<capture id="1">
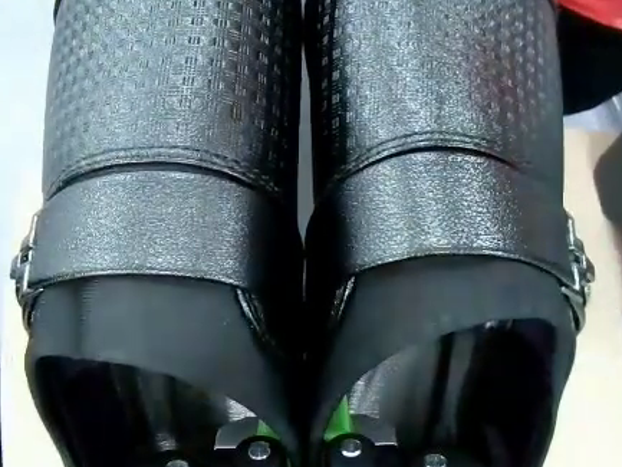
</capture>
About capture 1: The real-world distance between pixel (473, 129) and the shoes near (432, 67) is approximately 0.7 in.
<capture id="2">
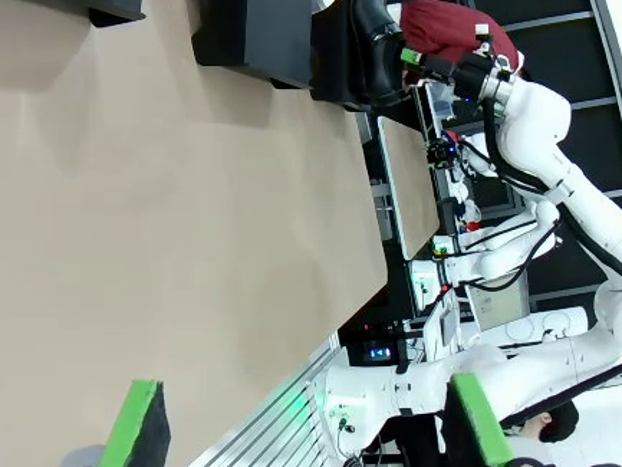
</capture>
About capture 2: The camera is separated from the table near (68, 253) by 14.2 in.
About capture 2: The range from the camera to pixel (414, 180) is 101.1 in.
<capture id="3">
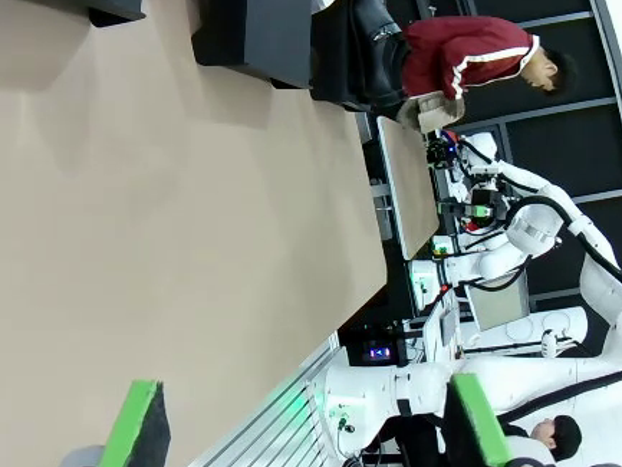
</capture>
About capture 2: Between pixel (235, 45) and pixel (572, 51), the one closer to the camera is pixel (235, 45).
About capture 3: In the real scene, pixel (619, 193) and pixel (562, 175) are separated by 22.0 in, point to point.
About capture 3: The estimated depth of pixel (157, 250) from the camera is 18.3 in.
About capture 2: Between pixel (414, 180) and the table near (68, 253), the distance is 91.8 in.
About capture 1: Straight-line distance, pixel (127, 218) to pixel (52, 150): 1.4 in.
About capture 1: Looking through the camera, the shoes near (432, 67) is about 4.4 in away.
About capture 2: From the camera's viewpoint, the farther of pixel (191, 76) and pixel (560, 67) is pixel (560, 67).
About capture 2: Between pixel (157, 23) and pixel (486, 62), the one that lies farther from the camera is pixel (486, 62).
